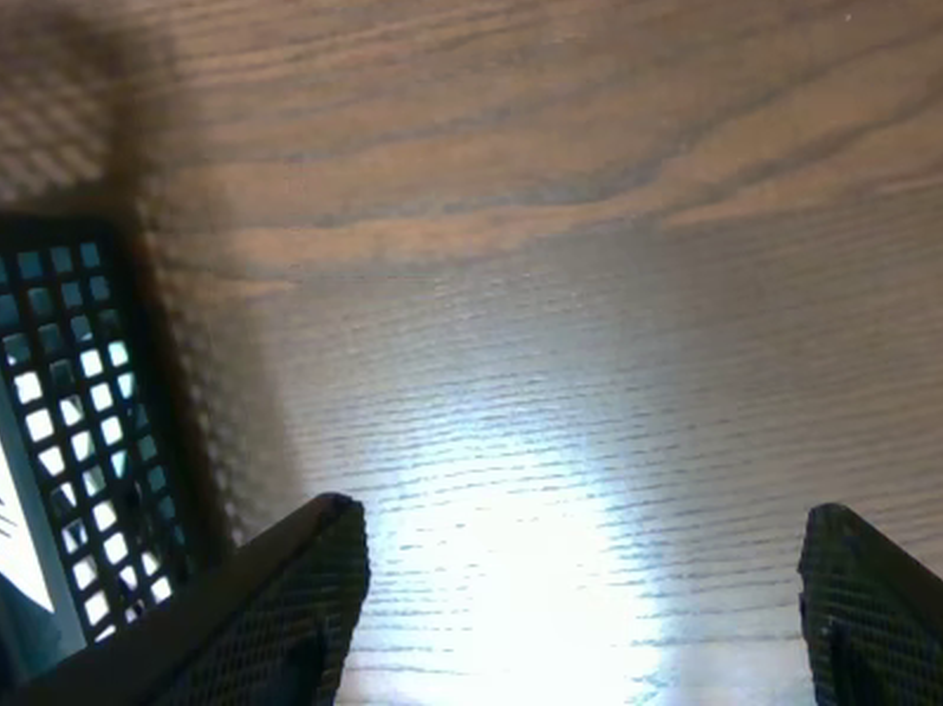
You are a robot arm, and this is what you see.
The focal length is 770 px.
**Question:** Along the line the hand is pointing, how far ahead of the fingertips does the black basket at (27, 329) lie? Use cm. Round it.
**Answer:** 13 centimetres.

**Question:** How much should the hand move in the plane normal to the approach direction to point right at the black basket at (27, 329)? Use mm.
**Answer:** Left 171 millimetres, down 40 millimetres.

